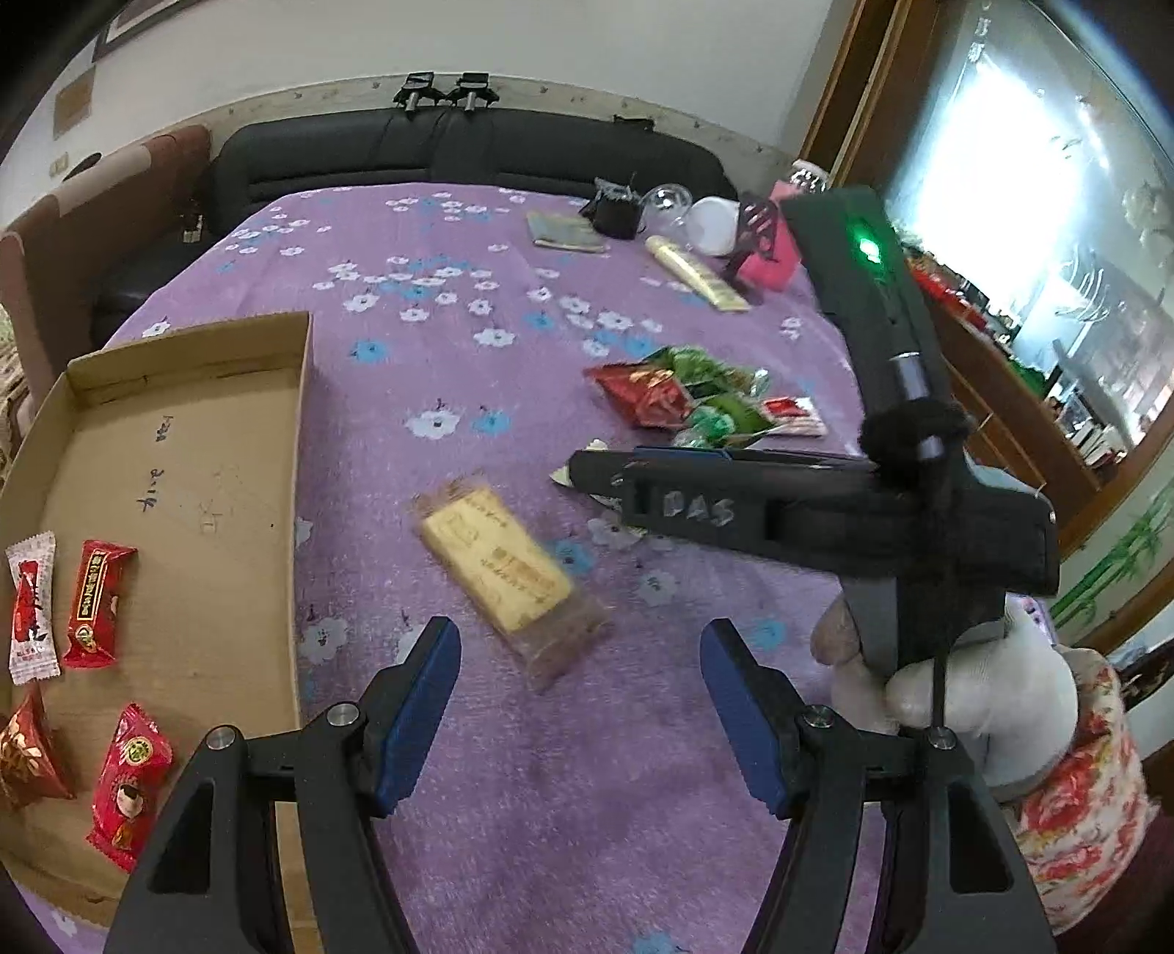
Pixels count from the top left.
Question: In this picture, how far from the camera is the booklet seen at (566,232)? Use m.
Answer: 0.448 meters.

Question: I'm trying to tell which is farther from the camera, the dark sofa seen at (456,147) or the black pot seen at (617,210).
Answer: The dark sofa.

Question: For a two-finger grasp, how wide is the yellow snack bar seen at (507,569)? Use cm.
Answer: 3.7 centimeters.

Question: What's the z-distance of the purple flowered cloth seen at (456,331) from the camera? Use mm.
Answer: 284 millimeters.

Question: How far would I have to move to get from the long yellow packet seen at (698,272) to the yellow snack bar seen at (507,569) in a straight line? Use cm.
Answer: 39.7 centimeters.

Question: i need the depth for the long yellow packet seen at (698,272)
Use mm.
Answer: 421 millimeters.

